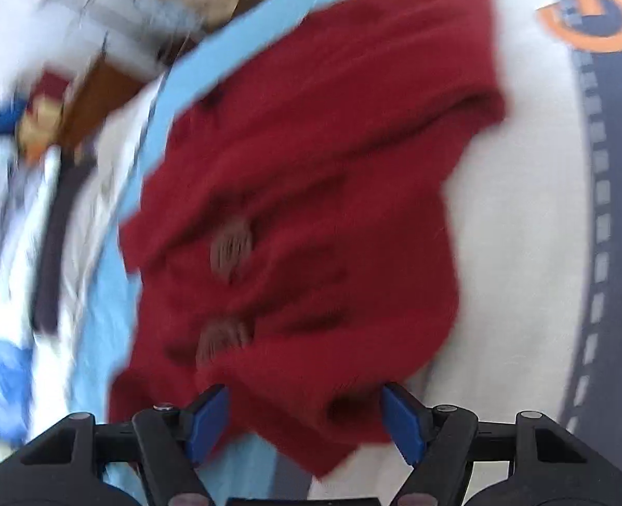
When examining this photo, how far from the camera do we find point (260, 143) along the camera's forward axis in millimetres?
300

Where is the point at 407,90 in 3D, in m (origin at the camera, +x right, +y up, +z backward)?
(0.059, 0.103, -0.223)

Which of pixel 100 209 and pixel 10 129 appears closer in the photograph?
pixel 100 209

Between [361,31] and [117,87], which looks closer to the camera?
[361,31]

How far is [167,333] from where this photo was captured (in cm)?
29.4

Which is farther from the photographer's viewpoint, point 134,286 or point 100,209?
point 100,209

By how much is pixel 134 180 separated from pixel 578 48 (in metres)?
0.605

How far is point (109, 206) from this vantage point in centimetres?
62.5

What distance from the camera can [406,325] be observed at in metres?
0.183

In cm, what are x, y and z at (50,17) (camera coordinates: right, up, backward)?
(-123.7, 121.7, -132.6)

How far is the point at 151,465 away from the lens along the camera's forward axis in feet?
0.205

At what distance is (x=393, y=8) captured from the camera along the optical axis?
0.870 feet

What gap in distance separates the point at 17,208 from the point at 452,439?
0.694 metres

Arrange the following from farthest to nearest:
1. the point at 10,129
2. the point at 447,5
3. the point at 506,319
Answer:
the point at 10,129 > the point at 447,5 > the point at 506,319

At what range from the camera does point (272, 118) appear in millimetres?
304

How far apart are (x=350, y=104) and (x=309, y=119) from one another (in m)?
0.037

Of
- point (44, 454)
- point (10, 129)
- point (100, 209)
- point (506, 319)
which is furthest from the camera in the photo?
point (10, 129)

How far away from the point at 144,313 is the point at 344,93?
0.276m

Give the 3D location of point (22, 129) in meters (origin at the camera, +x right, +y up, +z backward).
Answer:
(-1.048, 0.503, -1.095)

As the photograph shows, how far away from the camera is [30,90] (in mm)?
1156

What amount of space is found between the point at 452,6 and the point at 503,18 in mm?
37

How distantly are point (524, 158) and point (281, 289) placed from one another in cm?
16.0

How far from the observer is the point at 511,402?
150 mm
